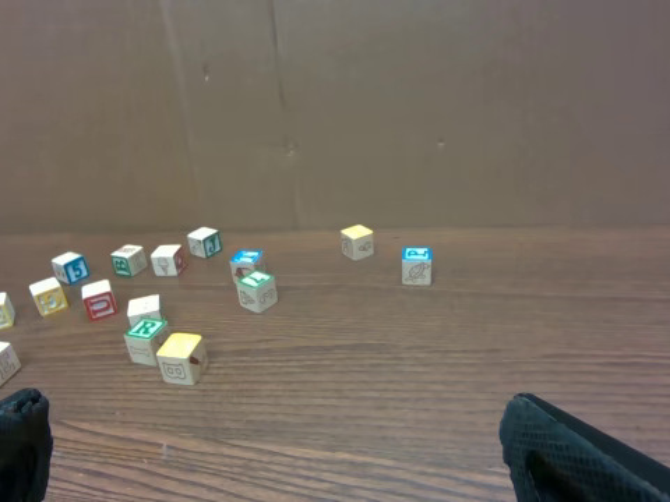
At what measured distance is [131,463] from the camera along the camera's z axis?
30.2 cm

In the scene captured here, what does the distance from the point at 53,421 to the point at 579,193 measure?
60.6 cm

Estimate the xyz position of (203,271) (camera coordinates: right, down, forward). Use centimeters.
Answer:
(-16.7, 2.6, 55.6)

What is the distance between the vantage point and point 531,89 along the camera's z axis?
20.90 inches

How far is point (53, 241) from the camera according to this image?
0.69 m

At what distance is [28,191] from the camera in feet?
2.40

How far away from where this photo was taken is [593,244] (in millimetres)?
545

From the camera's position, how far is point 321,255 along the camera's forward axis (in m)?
0.57

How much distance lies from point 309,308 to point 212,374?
0.406 feet

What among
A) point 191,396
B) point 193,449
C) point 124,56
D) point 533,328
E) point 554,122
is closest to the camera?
point 193,449

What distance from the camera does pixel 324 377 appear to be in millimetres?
372

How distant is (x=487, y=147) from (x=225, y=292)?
35.8cm

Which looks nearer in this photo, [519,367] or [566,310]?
[519,367]

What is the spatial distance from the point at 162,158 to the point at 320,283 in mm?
325

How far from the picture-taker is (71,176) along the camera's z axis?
69.5 cm

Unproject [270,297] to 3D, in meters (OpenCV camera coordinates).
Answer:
(-0.069, 0.049, 0.469)

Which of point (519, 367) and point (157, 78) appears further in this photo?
point (157, 78)

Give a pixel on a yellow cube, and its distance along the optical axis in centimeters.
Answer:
(180, 357), 35.8 centimeters
